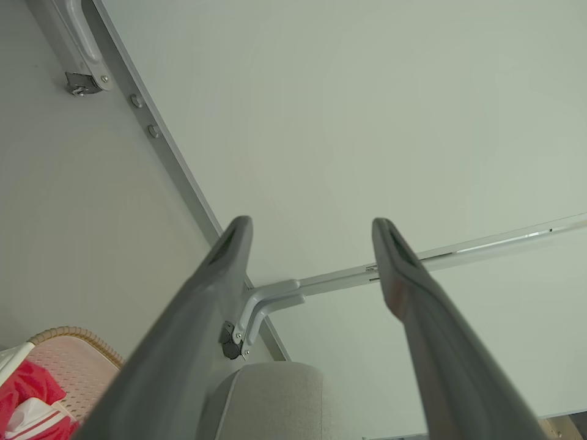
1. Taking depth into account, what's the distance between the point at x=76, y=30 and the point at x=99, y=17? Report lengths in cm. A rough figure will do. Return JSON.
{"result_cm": 16}
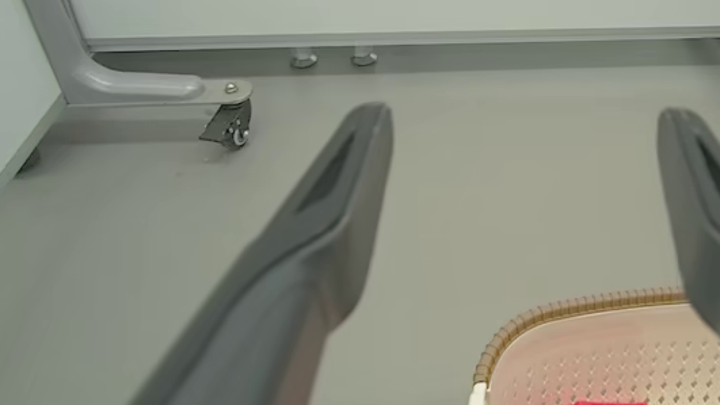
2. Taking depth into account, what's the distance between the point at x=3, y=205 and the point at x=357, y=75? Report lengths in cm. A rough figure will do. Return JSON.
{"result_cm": 46}
